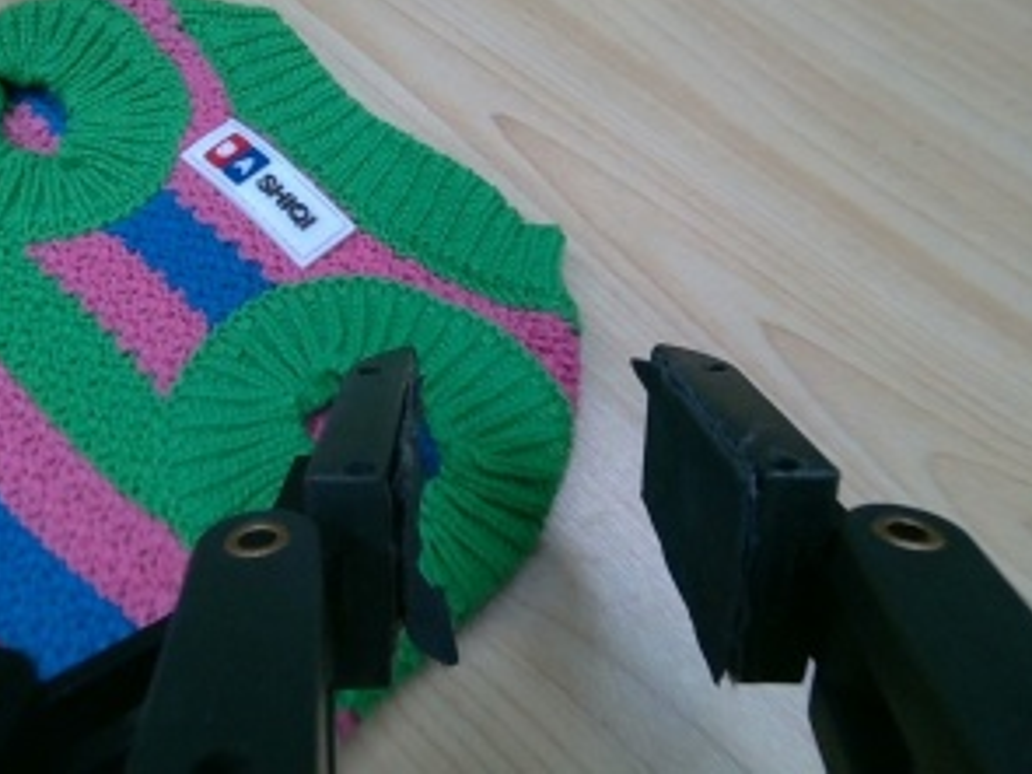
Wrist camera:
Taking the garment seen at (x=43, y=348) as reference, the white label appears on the right side in the photo.
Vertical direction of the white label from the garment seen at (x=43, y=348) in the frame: up
